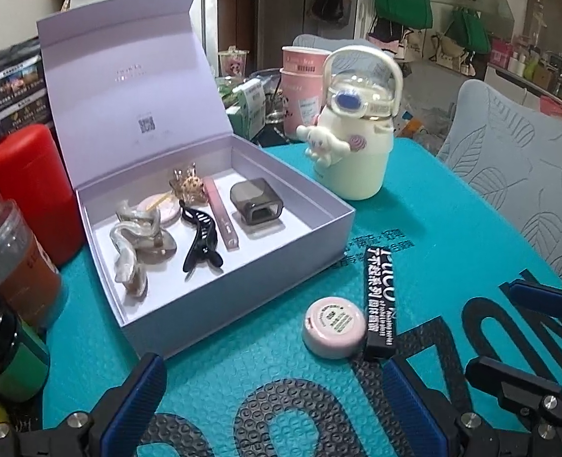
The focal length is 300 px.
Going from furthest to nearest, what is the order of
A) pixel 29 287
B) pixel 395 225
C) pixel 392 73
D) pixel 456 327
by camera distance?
pixel 395 225
pixel 392 73
pixel 456 327
pixel 29 287

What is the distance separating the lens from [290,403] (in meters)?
0.187

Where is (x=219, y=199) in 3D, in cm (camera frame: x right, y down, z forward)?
(-7.1, -3.5, 35.0)

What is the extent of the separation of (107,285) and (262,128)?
0.449 m

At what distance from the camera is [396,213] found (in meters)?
0.377

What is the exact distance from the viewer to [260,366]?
20.9 centimetres

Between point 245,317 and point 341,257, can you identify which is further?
point 341,257

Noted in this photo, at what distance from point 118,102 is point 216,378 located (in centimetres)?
33.5

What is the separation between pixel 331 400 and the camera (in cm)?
19.0

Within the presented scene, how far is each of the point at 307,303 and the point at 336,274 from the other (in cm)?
4.7

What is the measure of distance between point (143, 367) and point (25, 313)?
20.5 centimetres

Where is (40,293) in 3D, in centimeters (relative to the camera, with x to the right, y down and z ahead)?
(-21.7, 4.9, 20.4)

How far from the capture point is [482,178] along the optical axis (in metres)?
0.501

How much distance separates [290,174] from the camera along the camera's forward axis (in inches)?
13.13

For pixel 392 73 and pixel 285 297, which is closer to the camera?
pixel 285 297

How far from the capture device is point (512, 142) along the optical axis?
1.473 feet

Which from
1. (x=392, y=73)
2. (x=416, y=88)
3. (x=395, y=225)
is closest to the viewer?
(x=392, y=73)

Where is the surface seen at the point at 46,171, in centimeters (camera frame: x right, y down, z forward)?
(-23.3, -6.8, 23.3)

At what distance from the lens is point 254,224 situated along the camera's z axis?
326 millimetres

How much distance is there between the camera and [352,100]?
29.9 cm

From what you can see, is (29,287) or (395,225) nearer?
(29,287)

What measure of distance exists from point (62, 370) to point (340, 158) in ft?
1.168

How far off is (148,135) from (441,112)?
2.276 metres
